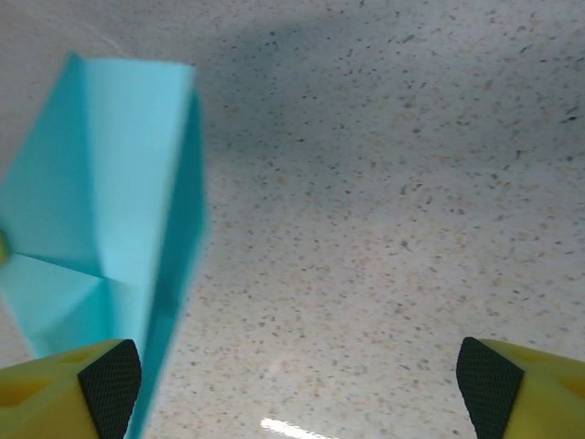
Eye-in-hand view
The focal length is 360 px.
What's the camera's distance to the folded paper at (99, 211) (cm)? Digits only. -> 15.3
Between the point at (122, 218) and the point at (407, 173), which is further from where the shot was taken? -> point at (407, 173)
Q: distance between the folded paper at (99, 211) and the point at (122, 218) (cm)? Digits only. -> 1.3
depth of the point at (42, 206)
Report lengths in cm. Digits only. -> 14.9
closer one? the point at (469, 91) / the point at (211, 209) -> point at (469, 91)
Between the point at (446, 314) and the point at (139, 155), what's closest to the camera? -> point at (139, 155)
